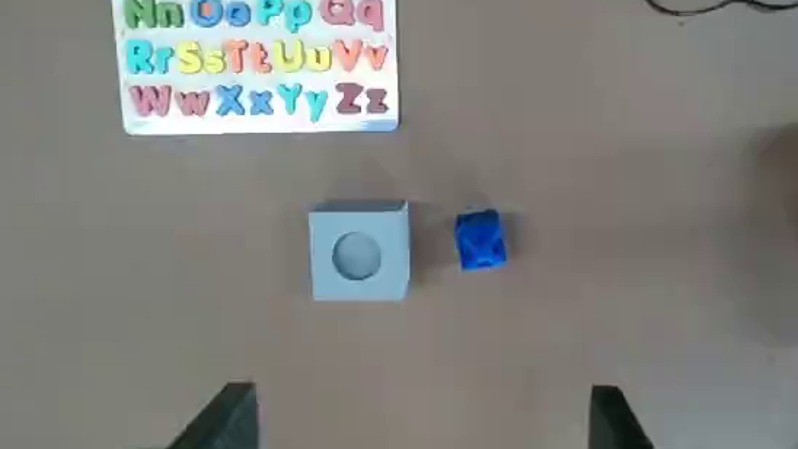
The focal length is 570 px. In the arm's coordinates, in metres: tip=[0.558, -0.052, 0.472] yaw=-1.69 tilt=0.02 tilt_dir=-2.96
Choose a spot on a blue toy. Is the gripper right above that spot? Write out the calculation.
Blue toy: pixel (478, 231)
Spot straight below the gripper: (454, 195)
Gap right in the image ≈ 0.026 m
Gap up in the image ≈ -0.028 m
Image right, in the arm's axes = (cos(yaw), sin(yaw)) = (cos(-1.69), sin(-1.69)) = (-0.119, -0.993)
Image up, in the arm's axes = (-sin(yaw), cos(yaw)) = (0.993, -0.119)
Move = gap right · image right + gap up · image up = 0.026 · (-0.119, -0.993) + (-0.028) · (0.993, -0.119) = (-0.031, -0.022) m
Target = tip + move = (0.558, -0.052) + (-0.031, -0.022) = (0.527, -0.074) m
Length of the move = √((-0.031)² + (-0.022)²) = 0.038 m
Lined up (within 0.02 m)? 0.038 ≥ 0.02, so no
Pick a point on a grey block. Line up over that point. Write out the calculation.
Grey block: pixel (358, 238)
Spot straight below the gripper: (454, 195)
Gap right in the image ≈ -0.094 m
Gap up in the image ≈ -0.034 m
Image right, in the arm's axes = (cos(yaw), sin(yaw)) = (cos(-1.69), sin(-1.69)) = (-0.119, -0.993)
Image up, in the arm's axes = (-sin(yaw), cos(yaw)) = (0.993, -0.119)
Move = gap right · image right + gap up · image up = -0.094 · (-0.119, -0.993) + (-0.034) · (0.993, -0.119) = (-0.023, 0.097) m
Target = tip + move = (0.558, -0.052) + (-0.023, 0.097) = (0.535, 0.045) m
Length of the move = √((-0.023)² + 0.097²) = 0.100 m
Already lined up (within 0.02 m)? 0.100 ≥ 0.02, so no
